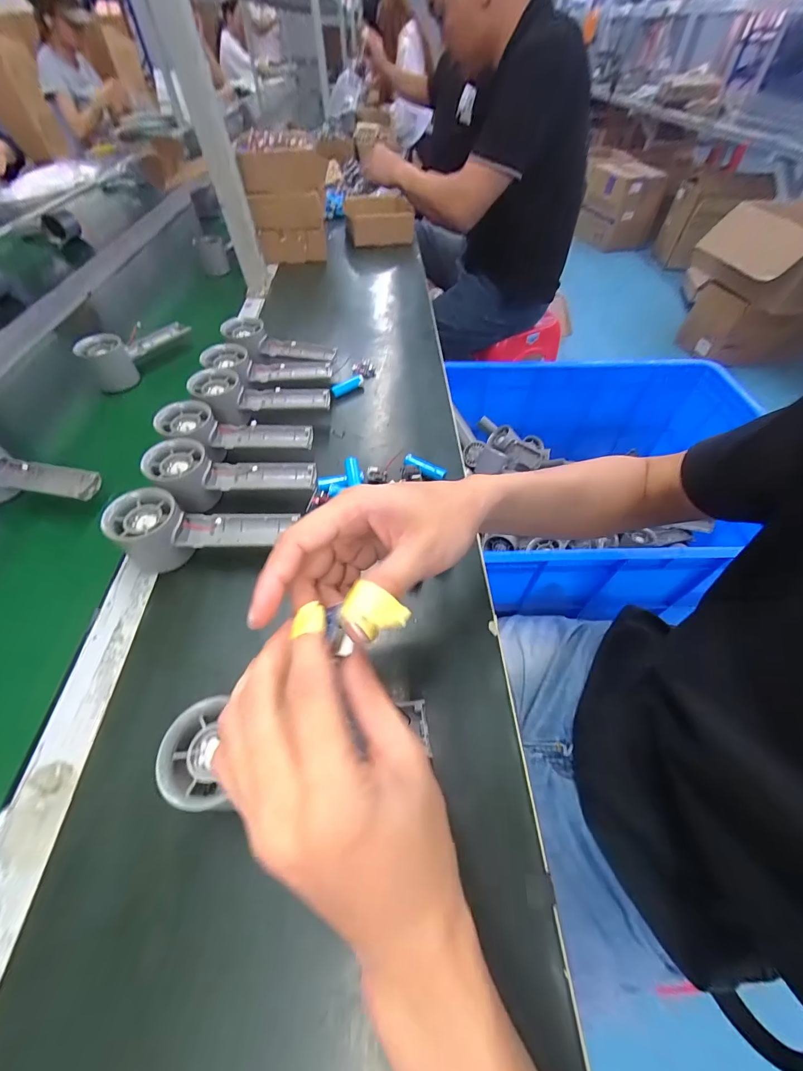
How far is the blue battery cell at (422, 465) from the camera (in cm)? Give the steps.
Endpoints: (403, 459), (445, 478)
Real size ≈ 5.2 cm
Apparent size = √((445 − 403)² + (478 − 459)²) = 46 px
Focal length ≈ 380 px
Distance = focal length × real size / apparent size = 380 × 5.2 / 46 = 43.0 cm
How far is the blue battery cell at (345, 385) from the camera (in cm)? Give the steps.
Endpoints: (331, 394), (364, 378)
Real size ≈ 5.1 cm
Apparent size = √((364 − 331)² + (394 − 378)²) = 37 px
Distance = focal length × real size / apparent size = 380 × 5.1 / 37 = 52.4 cm
